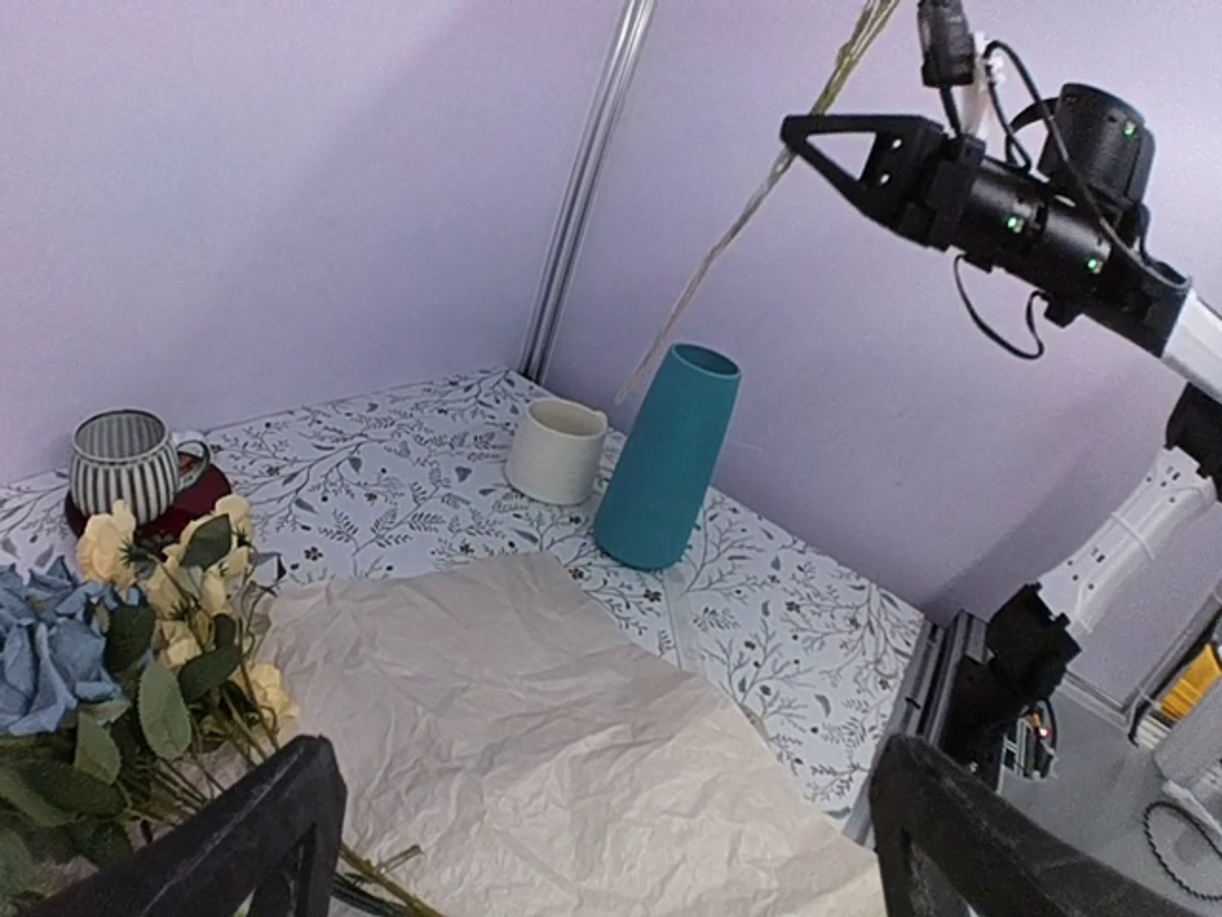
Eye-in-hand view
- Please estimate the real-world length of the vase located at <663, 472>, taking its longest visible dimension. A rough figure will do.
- Physically, the vase located at <663, 472> is about 9 inches in length.
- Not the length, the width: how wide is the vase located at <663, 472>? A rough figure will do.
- The breadth of the vase located at <663, 472> is about 3 inches.
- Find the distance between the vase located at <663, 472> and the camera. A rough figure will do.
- Measured from the camera, the vase located at <663, 472> is 23 inches away.
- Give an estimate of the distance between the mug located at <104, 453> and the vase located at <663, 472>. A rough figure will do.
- The Euclidean distance from the mug located at <104, 453> to the vase located at <663, 472> measures 20 inches.
